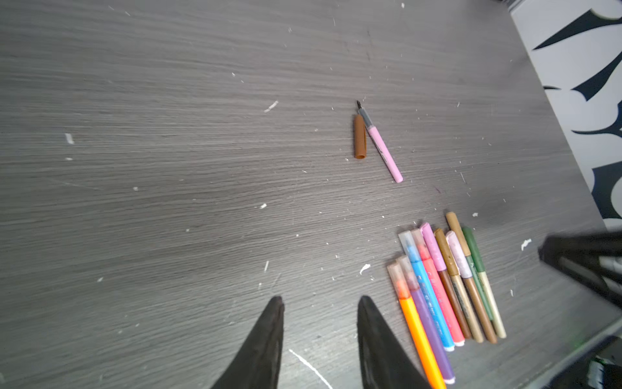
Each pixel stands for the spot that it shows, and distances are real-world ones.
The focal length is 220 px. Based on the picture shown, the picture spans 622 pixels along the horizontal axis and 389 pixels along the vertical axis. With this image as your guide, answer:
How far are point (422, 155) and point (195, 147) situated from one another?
0.309 meters

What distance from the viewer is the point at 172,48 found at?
24.8cm

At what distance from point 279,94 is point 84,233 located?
0.752 ft

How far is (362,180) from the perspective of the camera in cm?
28.6

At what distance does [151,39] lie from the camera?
243mm

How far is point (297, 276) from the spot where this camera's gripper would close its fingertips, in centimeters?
14.2

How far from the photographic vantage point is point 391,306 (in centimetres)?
25.4

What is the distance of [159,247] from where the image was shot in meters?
0.196

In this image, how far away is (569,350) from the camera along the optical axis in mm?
330

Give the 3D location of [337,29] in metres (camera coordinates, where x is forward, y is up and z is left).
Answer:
(0.348, 0.234, -0.029)

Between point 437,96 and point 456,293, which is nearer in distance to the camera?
point 456,293

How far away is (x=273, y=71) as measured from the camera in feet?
0.936

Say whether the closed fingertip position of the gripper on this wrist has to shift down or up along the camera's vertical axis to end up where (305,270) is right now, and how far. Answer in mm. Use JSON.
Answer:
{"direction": "down", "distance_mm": 34}

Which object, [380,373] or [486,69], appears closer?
[380,373]

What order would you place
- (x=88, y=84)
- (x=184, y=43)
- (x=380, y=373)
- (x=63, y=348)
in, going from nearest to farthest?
1. (x=380, y=373)
2. (x=63, y=348)
3. (x=88, y=84)
4. (x=184, y=43)

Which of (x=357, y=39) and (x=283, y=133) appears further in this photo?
(x=357, y=39)

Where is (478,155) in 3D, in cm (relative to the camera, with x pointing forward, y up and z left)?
(38.2, 5.0, -28.0)

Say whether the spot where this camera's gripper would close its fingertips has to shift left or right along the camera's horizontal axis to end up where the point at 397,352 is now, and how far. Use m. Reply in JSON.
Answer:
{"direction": "right", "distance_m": 0.024}

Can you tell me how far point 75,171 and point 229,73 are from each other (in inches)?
6.79

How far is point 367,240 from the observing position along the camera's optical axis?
0.873ft

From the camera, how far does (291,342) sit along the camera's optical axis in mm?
211

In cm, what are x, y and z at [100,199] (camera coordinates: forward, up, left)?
(19.1, -1.1, 19.3)

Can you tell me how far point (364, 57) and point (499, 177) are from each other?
307mm

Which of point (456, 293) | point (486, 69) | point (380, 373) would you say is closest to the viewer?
point (380, 373)

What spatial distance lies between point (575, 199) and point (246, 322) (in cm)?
65.4

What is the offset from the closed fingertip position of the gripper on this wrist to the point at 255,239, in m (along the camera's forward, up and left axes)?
(0.130, 0.000, 0.065)

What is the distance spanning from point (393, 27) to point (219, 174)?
0.392 metres
